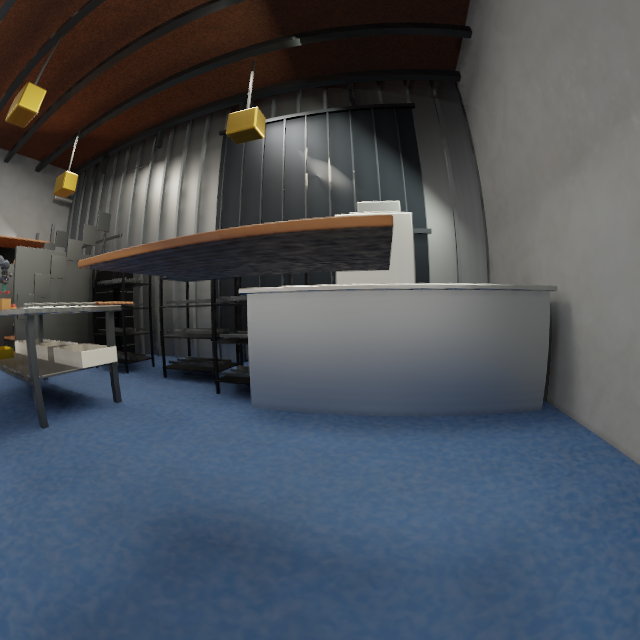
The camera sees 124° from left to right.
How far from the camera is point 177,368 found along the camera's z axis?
301.9 cm

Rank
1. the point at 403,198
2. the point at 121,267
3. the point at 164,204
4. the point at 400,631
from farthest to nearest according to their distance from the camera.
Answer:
the point at 164,204
the point at 403,198
the point at 121,267
the point at 400,631

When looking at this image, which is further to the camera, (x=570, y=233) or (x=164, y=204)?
(x=164, y=204)

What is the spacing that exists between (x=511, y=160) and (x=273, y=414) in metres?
3.283

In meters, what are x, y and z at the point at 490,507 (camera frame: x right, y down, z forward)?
(0.676, 0.743, 0.868)

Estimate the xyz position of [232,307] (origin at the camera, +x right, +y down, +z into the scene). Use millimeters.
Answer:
(-1250, -179, 4090)

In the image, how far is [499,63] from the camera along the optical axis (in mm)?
1806

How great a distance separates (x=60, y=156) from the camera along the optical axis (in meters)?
4.262

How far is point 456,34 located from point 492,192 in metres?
2.209

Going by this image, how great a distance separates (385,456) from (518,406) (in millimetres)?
1194

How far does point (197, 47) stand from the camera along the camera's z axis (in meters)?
2.643

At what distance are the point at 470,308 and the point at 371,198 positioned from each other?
7.627ft

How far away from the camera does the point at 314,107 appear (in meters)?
3.848

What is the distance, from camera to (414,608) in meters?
0.487

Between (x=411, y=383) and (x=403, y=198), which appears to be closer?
(x=411, y=383)

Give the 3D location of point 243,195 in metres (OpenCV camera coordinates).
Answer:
(-1.125, -1.831, 3.982)

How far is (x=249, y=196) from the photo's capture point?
155.96 inches

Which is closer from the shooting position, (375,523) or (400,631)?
(400,631)

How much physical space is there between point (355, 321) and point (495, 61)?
3.197m

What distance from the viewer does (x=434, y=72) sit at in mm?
3071

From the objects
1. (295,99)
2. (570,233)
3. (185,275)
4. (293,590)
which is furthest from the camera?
(295,99)

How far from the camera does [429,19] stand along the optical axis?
219.1cm

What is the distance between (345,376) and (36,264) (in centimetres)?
447.5
